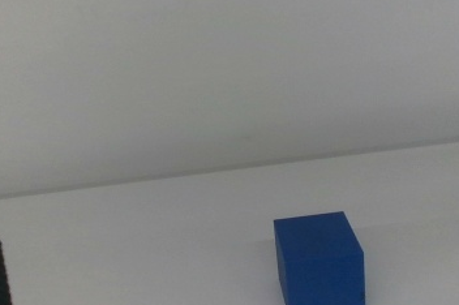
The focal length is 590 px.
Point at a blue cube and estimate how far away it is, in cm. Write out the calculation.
Location: (320, 269)
Opposite edges: (280, 273), (364, 262)
Apparent size = √((364 - 280)² + (273 - 262)²) = 85 px
Real size ≈ 5.4 cm
Depth = focal length · real size / apparent size = 590 · 5.4 / 85 = 37.5 cm
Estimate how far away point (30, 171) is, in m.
0.64
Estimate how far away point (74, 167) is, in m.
0.64
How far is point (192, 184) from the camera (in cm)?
58.7
